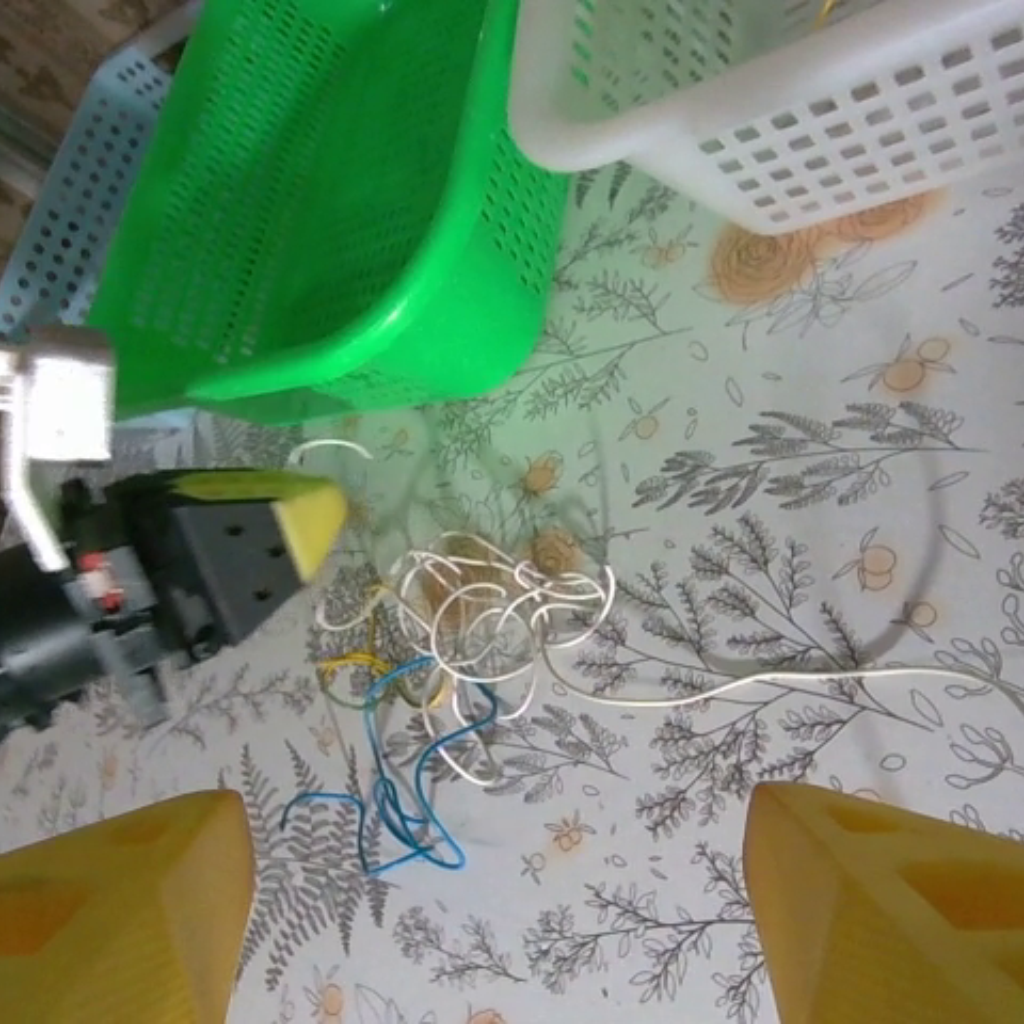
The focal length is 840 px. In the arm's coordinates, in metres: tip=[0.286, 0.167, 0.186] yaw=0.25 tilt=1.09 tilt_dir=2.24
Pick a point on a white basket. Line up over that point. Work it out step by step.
White basket: pixel (796, 101)
Where the gripper would land: (907, 895)
Offset right in the picture ≈ 0.042 m (measured parallel to the ground, though from here the point appears left of the landing spot)
Offset up in the picture ≈ 0.164 m
Picture right, in the arm's axes = (cos(yaw), sin(yaw)) = (cos(0.25), sin(0.25)) = (0.969, 0.247)
Picture up, in the arm's axes = (-sin(yaw), cos(yaw)) = (-0.247, 0.969)
Move = offset right × picture right + offset up × picture up = 0.042 × (0.969, 0.247) + 0.164 × (-0.247, 0.969) = (0.000, 0.169) m
New position = tip + move = (0.286, 0.167) + (0.000, 0.169) = (0.286, 0.336) m
Length of the move = √(0.000² + 0.169²) = 0.169 m
Lined up already (within 0.02 m)? 0.169 ≥ 0.02, so no
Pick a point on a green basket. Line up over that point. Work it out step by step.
Green basket: pixel (338, 235)
Where the gripper would land: (907, 895)
Offset right in the picture ≈ -0.221 m
Offset up in the picture ≈ 0.364 m
Picture right, in the arm's axes = (cos(yaw), sin(yaw)) = (cos(0.25), sin(0.25)) = (0.969, 0.247)
Picture up, in the arm's axes = (-sin(yaw), cos(yaw)) = (-0.247, 0.969)
Move = offset right × picture right + offset up × picture up = -0.221 × (0.969, 0.247) + 0.364 × (-0.247, 0.969) = (-0.304, 0.298) m
New position = tip + move = (0.286, 0.167) + (-0.304, 0.298) = (-0.018, 0.465) m
Length of the move = √((-0.304)² + 0.298²) = 0.426 m
Lined up already (within 0.02 m)? 0.426 ≥ 0.02, so no
